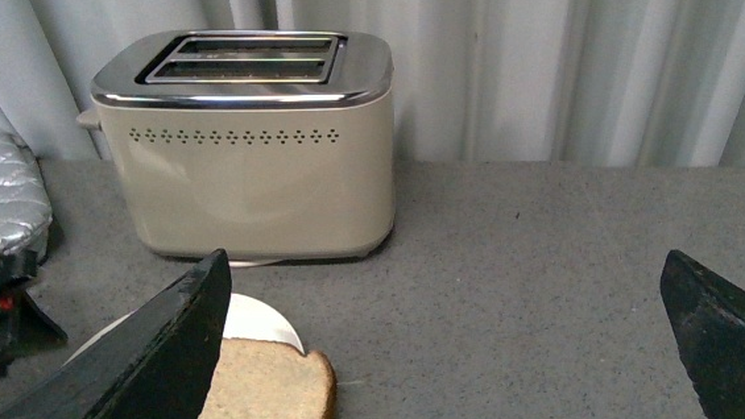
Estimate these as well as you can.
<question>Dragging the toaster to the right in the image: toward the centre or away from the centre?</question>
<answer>toward the centre</answer>
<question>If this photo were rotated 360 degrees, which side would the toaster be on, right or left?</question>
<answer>left</answer>
